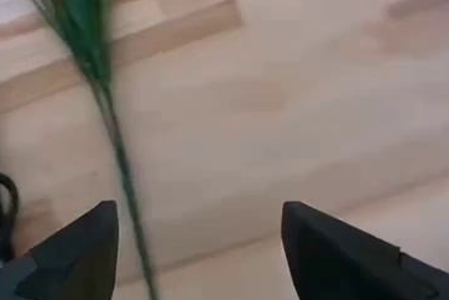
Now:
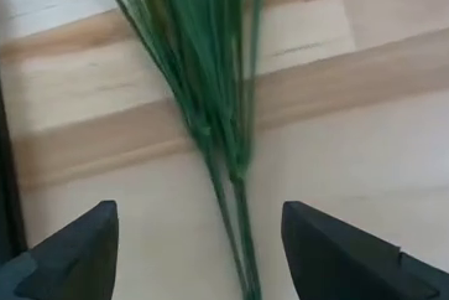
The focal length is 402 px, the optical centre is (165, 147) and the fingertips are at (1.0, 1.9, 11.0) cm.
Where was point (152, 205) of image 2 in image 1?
[62, 116]
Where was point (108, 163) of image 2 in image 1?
[35, 96]
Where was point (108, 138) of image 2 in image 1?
[34, 82]
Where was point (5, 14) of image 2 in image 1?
out of view
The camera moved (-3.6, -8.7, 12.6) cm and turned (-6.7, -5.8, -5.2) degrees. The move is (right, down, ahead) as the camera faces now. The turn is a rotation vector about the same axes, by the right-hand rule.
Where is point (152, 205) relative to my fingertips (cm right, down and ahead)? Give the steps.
Match in image 1: (62, 116)
Lens distortion: small
Corrected for the turn = (62, 116) rotated by (6.7, 5.8, 5.2) degrees = (108, 62)
Parallax in y = 62 - 205 = -143 px
Pixels from centre = 62 - 147 = -85 px
Depth = (focal length * move down - pixels from centre * move ahead) / parallax = (402 * (-8.7) - (-85) * 12.6) / (-143) = (-3497.4 - (-1071)) / (-143) = -2426.4 / (-143) = 17.0 cm
Right of the camera = (x - centre x) * depth / focal length = (152 - 165) * 17.0 / 402 = -0.5 cm
Down from the camera = (y - centre y) * depth / focal length = (205 - 147) * 17.0 / 402 = 2.5 cm
Offset = (right, down, depth) - fingertips = (-0.5, 2.5, 17.0) - (1.0, 1.9, 11.0) = (-1.5, 0.6, 6.0) cm
Between the fingers? no
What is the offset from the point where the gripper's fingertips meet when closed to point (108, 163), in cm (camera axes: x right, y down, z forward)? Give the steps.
Match in image 1: (35, 96)
Lens distortion: small
Corrected for the turn = (35, 96) rotated by (6.7, 5.8, 5.2) degrees = (83, 40)
Parallax in y = 40 - 163 = -123 px
Pixels from centre = 40 - 147 = -107 px
Depth = (focal length * move down - pixels from centre * move ahead) / parallax = (402 * (-8.7) - (-107) * 12.6) / (-123) = (-3497.4 - (-1348.2)) / (-123) = -2149.2 / (-123) = 17.5 cm
Right of the camera = (x - centre x) * depth / focal length = (108 - 165) * 17.5 / 402 = -2.5 cm
Down from the camera = (y - centre y) * depth / focal length = (163 - 147) * 17.5 / 402 = 0.7 cm
Offset = (right, down, depth) - fingertips = (-2.5, 0.7, 17.5) - (1.0, 1.9, 11.0) = (-3.5, -1.2, 6.5) cm
Between the fingers? no
